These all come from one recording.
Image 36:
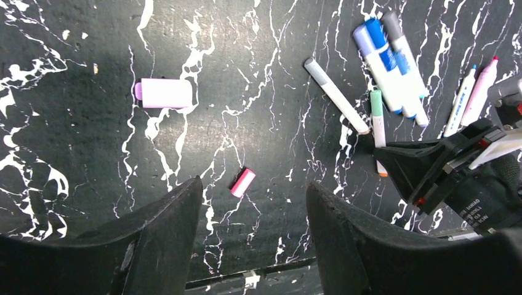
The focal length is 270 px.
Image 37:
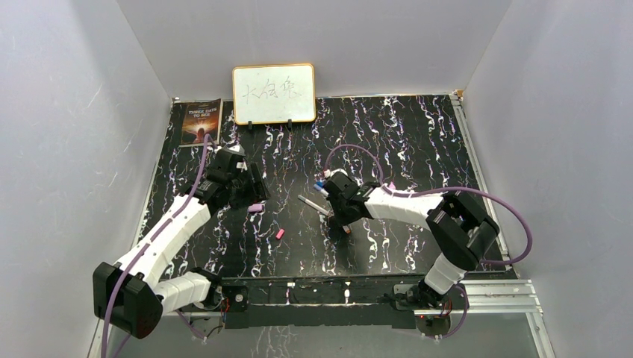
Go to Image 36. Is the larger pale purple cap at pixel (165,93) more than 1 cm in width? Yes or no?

yes

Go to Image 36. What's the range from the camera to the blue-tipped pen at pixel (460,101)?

around 37.8 cm

